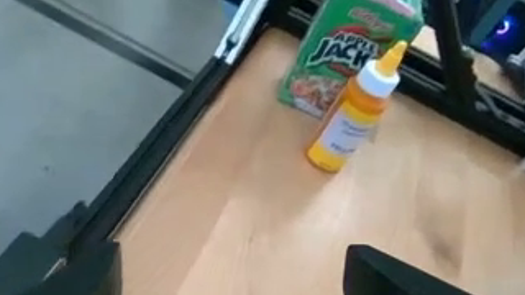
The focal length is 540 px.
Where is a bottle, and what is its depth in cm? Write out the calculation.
Position in the image: (353, 115)
Endpoints: (319, 168), (405, 42)
Span in the image = √((405 - 319)² + (168 - 42)²) = 153 px
Real span ≈ 11.8 cm
Depth = focal length × real span / span in the image = 540 × 11.8 / 153 = 41.6 cm
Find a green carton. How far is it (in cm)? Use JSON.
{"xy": [368, 17], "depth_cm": 41.5}
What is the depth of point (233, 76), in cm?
50.1
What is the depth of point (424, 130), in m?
0.534
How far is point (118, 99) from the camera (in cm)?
170.2
